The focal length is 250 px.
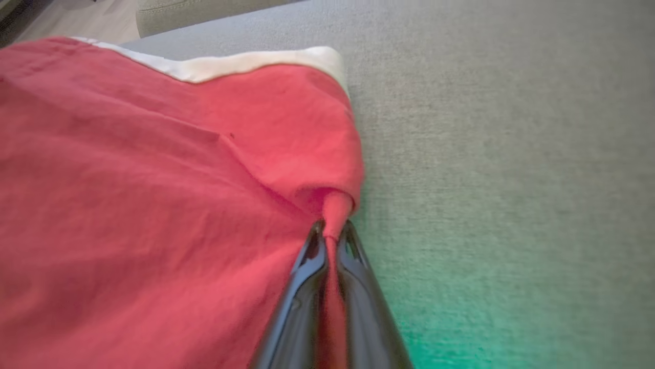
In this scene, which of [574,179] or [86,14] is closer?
[574,179]

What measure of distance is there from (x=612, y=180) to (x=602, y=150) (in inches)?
0.52

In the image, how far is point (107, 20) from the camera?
143.4cm

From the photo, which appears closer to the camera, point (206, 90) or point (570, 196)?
point (570, 196)

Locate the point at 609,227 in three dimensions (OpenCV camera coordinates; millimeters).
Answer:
(102, 8, 87)

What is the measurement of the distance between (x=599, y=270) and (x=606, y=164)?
0.151ft

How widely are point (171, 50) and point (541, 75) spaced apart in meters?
0.309

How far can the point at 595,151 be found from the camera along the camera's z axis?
98 mm

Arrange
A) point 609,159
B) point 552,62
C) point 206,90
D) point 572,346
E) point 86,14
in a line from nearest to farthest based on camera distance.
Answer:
1. point 572,346
2. point 609,159
3. point 552,62
4. point 206,90
5. point 86,14

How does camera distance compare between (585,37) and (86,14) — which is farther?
(86,14)

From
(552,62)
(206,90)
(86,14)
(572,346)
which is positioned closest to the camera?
(572,346)

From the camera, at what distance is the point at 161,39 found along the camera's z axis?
26.7cm

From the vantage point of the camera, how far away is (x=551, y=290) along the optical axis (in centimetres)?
7.9

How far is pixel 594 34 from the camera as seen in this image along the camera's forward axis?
0.126 metres

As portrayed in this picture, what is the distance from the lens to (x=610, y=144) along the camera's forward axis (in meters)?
0.100

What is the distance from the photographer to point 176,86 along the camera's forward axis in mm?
201

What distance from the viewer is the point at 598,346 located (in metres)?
0.077

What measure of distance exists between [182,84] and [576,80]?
25.4 cm

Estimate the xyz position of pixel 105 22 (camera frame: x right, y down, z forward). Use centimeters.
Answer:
(-133.3, -109.8, 143.0)

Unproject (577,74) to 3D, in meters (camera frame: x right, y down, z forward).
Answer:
(0.119, -0.062, 0.114)

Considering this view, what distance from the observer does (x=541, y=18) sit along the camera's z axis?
14.0 cm

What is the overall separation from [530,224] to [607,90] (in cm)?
8.7
